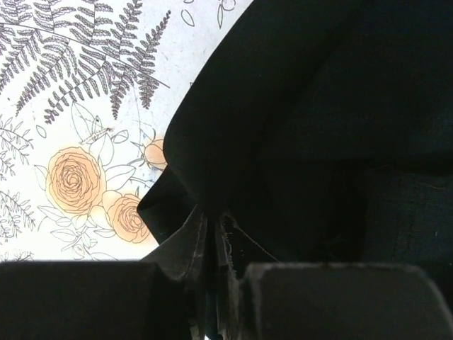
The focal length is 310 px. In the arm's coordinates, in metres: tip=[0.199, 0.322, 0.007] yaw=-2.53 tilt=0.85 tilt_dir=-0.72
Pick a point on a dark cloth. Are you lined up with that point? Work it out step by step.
Dark cloth: at (339, 134)
Going straight down, the gripper lands at: (213, 208)
Offset right in the image ≈ 0.056 m
Offset up in the image ≈ 0.035 m
Image right, in the arm's axes = (cos(yaw), sin(yaw)) = (cos(-2.53), sin(-2.53)) = (-0.819, -0.574)
Image up, in the arm's axes = (-sin(yaw), cos(yaw)) = (0.574, -0.819)
Move = offset right × image right + offset up × image up = 0.056 × (-0.819, -0.574) + 0.035 × (0.574, -0.819) = (-0.026, -0.061) m
New position = tip + move = (0.199, 0.322) + (-0.026, -0.061) = (0.173, 0.261) m
Length of the move = √((-0.026)² + (-0.061)²) = 0.066 m
Lined up (within 0.02 m)? 0.066 ≥ 0.02, so no
